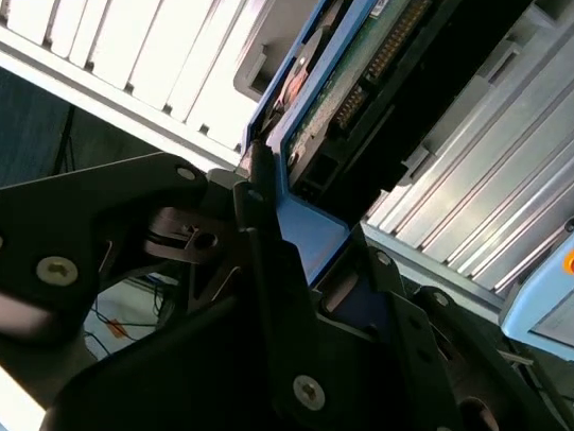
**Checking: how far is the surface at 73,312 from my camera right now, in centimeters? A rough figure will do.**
6 centimeters

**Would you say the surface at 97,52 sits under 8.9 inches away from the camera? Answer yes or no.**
no

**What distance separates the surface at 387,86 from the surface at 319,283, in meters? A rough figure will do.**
0.06 meters

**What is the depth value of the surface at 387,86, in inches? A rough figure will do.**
5 inches

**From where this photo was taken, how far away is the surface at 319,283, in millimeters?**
137 millimeters

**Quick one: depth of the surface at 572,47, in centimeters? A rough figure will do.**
39 centimeters

